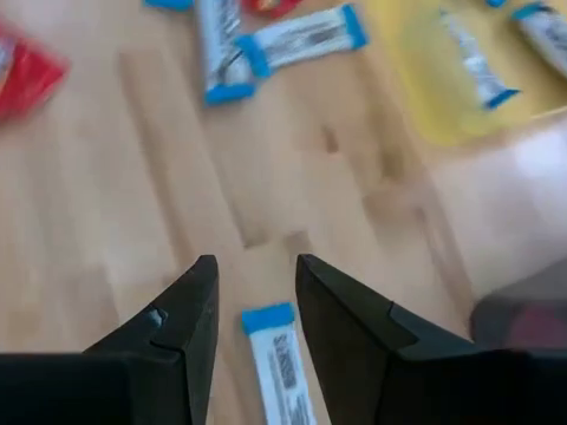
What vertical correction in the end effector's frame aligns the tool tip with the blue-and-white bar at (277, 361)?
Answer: 11.1 centimeters down
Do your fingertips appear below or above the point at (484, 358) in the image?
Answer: Above
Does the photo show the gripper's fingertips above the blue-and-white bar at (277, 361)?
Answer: Yes
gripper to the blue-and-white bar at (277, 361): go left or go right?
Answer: Right
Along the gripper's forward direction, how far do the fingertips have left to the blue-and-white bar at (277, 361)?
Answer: ~8.8 centimeters
